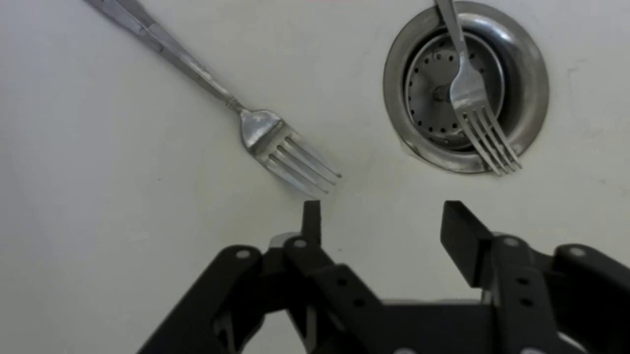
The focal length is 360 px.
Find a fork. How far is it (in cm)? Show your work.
Location: (469, 96)
Opposite edges: (450, 96), (483, 82)
Size in the image = √((483 - 450)² + (96 - 82)²) = 36 px
Physical size ≈ 2.5 cm
Distance from the camera = focal length × physical size / size in the image = 360 × 2.5 / 36 = 25.0 cm
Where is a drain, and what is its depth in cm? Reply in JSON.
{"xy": [506, 58], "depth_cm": 24.2}
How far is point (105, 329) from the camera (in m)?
0.204
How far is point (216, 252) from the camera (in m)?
0.213
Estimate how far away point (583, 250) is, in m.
0.115
